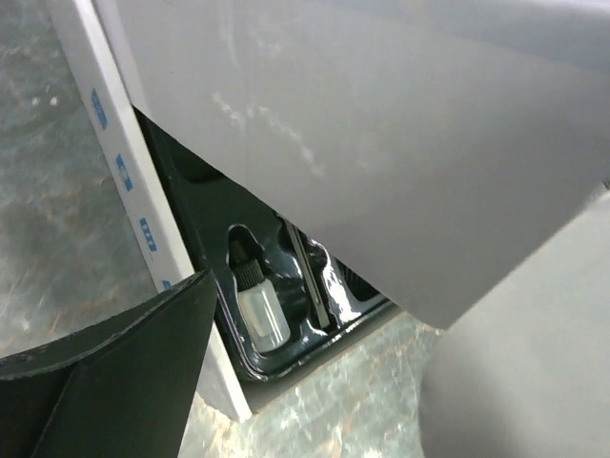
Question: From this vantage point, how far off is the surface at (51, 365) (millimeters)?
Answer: 73 millimeters from the camera.

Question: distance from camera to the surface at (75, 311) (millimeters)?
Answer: It's about 202 millimeters away.

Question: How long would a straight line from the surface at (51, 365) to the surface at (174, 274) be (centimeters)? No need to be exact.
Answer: 13 centimeters or so.

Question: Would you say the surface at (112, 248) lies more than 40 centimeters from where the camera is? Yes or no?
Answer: No.

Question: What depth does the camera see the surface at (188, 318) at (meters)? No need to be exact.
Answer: 0.12 meters, roughly.

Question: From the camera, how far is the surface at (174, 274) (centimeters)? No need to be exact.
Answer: The camera is 20 centimeters from the surface at (174, 274).

